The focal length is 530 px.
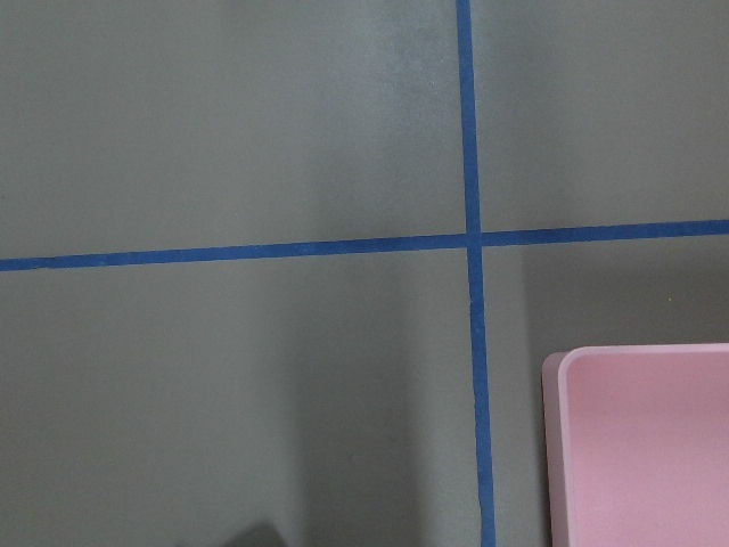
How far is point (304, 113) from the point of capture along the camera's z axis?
40.2 centimetres

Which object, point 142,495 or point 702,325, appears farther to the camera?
point 142,495

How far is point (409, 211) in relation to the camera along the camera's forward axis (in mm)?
384

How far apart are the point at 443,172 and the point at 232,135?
166 millimetres

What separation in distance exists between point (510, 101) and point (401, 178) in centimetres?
9.5

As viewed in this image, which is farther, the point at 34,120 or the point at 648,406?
the point at 34,120

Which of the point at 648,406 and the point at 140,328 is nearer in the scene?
the point at 648,406

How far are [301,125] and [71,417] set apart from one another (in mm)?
289

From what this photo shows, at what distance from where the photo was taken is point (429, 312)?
37.6cm

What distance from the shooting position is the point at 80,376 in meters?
0.413

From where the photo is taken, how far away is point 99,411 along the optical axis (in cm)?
40.8

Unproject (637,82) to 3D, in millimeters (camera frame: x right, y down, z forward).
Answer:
(189, -132, 367)

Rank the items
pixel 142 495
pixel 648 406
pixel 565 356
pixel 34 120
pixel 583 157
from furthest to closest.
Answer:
pixel 34 120 > pixel 142 495 > pixel 583 157 > pixel 648 406 > pixel 565 356

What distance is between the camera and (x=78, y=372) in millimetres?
413

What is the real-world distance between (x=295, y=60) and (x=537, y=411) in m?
0.313

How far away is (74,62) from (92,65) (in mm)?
18

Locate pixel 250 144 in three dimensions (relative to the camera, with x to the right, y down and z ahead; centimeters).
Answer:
(-8.9, -9.9, 40.7)

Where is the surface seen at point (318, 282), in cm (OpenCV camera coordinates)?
(-3.5, 0.8, 39.0)

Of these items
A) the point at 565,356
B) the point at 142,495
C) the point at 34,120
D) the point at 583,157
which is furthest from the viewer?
the point at 34,120

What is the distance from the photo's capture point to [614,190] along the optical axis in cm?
36.3

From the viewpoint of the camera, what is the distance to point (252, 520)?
1.254ft

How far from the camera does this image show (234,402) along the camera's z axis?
0.392 meters

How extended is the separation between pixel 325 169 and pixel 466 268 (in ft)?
0.421
